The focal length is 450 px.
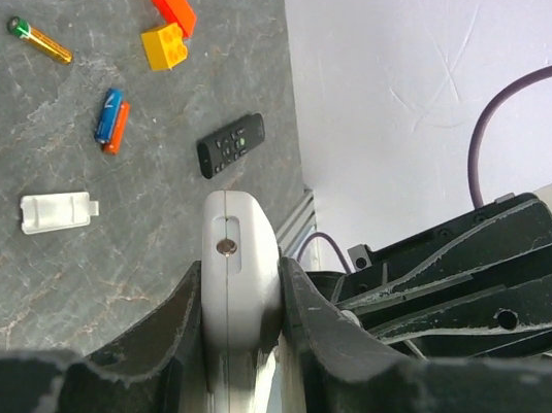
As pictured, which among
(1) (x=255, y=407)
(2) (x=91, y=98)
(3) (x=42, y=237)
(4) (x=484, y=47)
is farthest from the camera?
(4) (x=484, y=47)

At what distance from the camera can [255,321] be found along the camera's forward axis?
107 mm

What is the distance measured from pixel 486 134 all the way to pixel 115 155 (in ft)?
1.93

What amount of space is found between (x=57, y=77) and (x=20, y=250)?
0.12m

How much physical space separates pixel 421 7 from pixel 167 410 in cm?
72.7

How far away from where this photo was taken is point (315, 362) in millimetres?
66

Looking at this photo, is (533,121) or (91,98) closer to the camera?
(91,98)

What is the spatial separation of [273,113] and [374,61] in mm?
195

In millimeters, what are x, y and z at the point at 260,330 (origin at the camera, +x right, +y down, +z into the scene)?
(-4, 30, 108)

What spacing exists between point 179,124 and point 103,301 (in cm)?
18.3

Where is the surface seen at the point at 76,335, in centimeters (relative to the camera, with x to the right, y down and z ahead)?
(-14.3, 9.3, 31.0)

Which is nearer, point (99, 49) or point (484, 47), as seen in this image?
point (99, 49)

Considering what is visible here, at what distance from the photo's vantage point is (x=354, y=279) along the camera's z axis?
221 millimetres

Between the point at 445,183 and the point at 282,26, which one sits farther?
the point at 445,183

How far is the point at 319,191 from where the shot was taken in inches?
33.07

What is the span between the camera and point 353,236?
853mm

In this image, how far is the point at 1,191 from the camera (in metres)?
0.25

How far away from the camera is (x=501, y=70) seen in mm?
671

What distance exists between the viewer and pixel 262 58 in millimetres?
617

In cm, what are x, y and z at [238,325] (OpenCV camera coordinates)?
(-0.9, 2.9, 10.6)

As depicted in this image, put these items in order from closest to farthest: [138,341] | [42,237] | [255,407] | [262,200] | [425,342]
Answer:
[138,341] < [255,407] < [425,342] < [42,237] < [262,200]

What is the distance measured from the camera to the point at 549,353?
0.20 metres

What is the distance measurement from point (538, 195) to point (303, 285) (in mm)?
171
